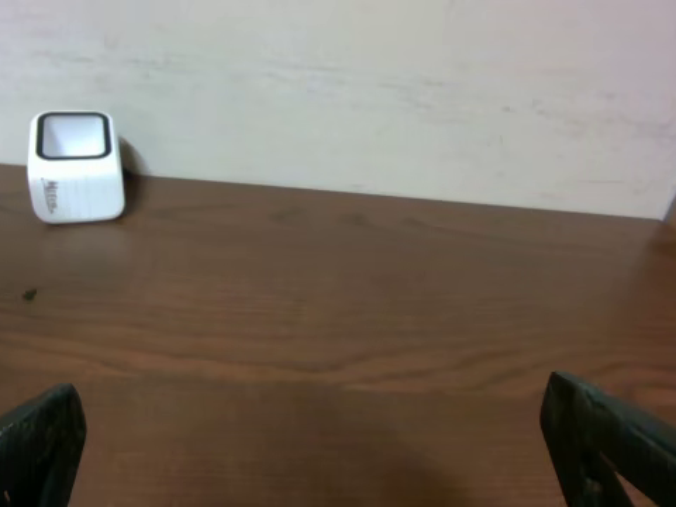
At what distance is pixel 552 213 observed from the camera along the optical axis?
0.641 meters

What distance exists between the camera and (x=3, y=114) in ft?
1.719

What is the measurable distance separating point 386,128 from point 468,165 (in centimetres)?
12.0

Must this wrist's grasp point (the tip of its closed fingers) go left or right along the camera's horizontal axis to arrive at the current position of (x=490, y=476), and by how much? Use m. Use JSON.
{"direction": "right", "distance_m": 0.097}

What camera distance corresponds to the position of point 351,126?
1.856ft

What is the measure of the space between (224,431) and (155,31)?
44.0 cm

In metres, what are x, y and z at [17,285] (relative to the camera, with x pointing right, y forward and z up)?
(-0.268, 0.360, -0.026)

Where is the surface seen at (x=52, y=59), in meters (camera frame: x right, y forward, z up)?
(-0.329, 0.498, 0.224)

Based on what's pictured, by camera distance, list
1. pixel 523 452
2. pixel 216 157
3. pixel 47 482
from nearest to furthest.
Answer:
pixel 47 482 < pixel 523 452 < pixel 216 157

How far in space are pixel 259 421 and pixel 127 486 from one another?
82mm

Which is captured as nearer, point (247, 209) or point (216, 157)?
point (247, 209)

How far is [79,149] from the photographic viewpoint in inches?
18.04

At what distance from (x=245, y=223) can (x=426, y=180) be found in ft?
0.819

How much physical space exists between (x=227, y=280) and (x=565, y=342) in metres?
0.294

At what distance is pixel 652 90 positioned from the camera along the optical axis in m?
0.571

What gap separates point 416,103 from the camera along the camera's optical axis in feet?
1.828

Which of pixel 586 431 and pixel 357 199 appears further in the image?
pixel 357 199

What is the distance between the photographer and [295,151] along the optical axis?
576mm

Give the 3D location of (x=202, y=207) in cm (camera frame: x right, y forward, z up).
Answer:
(-15.9, 52.1, 5.3)

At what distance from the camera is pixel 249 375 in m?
0.315

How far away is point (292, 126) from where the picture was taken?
1.837 ft

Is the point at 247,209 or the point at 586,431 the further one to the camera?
the point at 247,209

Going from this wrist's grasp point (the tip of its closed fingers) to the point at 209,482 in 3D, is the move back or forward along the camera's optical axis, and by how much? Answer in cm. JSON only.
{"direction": "forward", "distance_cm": 14.9}

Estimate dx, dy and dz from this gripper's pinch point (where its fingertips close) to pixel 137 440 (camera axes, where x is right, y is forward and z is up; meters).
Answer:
(-0.110, 0.164, -0.075)

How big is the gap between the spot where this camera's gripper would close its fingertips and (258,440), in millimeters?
197

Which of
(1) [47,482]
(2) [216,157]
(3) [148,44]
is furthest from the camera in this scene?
(2) [216,157]

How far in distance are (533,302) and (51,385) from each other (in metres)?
0.404
